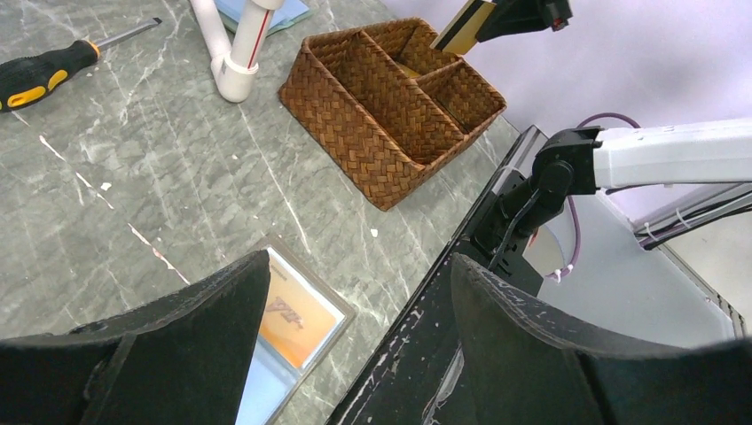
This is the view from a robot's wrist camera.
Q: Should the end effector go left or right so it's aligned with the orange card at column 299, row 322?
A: left
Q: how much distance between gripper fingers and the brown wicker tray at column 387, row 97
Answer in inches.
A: 14.7 in
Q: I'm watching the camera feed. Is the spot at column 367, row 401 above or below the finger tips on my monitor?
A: below
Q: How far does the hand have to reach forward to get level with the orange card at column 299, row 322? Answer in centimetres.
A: 4.7 cm
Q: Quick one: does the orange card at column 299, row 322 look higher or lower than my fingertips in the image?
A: lower
